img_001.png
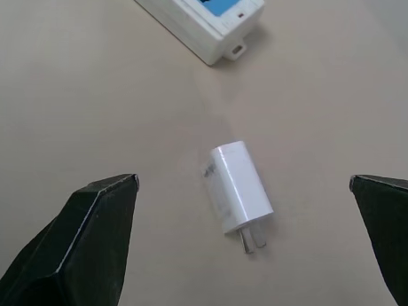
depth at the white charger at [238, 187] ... 0.20 meters
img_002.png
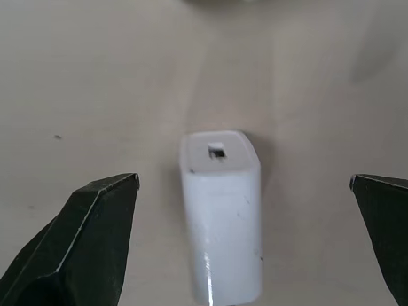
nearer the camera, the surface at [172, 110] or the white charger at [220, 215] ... the white charger at [220, 215]
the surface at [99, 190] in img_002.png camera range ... 0.08 meters
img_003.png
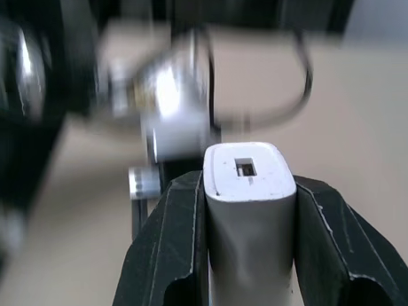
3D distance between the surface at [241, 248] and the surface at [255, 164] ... 0.02 meters
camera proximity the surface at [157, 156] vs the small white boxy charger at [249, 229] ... the small white boxy charger at [249, 229]
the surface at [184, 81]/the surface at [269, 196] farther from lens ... the surface at [184, 81]
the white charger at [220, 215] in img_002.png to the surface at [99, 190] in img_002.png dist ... 0.04 meters
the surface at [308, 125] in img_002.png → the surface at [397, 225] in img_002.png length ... 0.07 meters
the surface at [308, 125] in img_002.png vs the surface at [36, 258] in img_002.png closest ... the surface at [36, 258] in img_002.png
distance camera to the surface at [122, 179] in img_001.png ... 0.09 meters
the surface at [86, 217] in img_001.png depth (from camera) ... 0.07 meters
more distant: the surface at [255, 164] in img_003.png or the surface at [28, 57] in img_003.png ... the surface at [28, 57] in img_003.png
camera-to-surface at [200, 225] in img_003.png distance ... 0.07 meters
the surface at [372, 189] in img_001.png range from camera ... 0.09 meters
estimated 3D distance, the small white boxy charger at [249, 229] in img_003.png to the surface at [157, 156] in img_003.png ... 0.18 meters
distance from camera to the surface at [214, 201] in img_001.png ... 0.22 meters
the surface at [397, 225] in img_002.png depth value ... 0.08 meters
